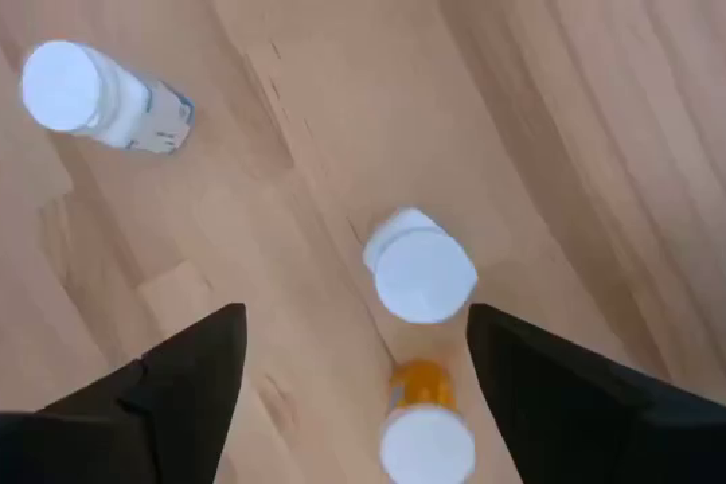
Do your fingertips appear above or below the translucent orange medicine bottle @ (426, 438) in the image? above
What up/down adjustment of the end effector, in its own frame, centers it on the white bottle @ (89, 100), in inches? 1.9 up
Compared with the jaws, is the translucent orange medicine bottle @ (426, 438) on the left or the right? right
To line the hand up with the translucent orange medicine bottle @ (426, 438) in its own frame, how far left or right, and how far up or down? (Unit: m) 0.040 to the right, then 0.104 down
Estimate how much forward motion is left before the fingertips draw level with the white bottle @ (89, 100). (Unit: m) 0.105
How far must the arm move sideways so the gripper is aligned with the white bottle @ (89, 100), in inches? 4.4 to the left
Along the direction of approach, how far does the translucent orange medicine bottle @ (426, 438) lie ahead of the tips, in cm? 6.6
